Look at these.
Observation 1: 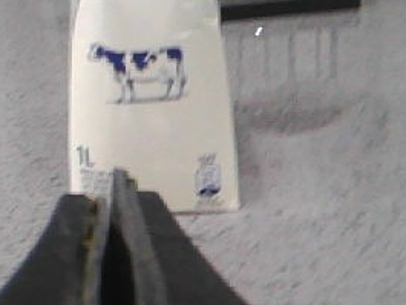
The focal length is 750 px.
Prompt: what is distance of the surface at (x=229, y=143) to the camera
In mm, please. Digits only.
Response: 322

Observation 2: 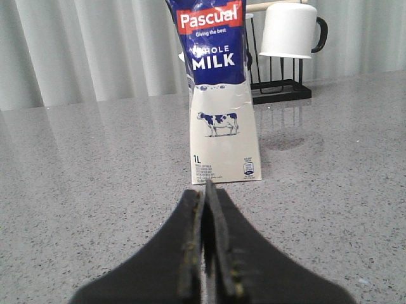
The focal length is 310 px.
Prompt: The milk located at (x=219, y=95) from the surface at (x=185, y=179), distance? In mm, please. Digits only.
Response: 114

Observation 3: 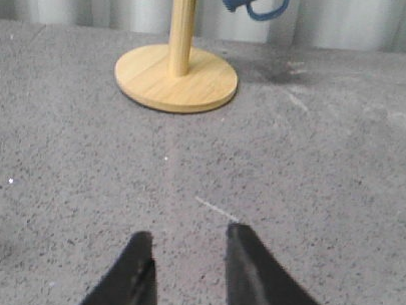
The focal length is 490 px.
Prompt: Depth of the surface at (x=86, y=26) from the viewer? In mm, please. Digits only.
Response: 611

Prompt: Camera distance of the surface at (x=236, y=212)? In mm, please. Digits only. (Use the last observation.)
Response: 362

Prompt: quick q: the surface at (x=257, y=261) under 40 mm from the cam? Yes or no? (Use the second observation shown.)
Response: no

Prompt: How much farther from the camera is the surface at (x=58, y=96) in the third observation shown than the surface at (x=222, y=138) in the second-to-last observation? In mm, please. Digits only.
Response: 167

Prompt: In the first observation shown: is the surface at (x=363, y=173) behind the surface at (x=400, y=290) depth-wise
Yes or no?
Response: yes

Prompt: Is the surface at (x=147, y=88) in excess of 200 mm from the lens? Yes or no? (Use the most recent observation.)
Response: yes

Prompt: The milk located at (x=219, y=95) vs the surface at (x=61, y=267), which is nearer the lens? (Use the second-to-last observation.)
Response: surface at (x=61, y=267)

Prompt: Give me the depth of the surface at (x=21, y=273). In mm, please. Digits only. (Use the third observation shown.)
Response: 299

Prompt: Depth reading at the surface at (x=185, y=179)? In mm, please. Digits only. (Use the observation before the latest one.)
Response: 347

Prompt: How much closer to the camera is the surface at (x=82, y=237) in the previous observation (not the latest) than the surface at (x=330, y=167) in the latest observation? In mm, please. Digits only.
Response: 148

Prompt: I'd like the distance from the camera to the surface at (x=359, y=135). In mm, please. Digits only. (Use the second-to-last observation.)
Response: 410

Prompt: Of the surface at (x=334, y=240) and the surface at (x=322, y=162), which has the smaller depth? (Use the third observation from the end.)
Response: surface at (x=334, y=240)

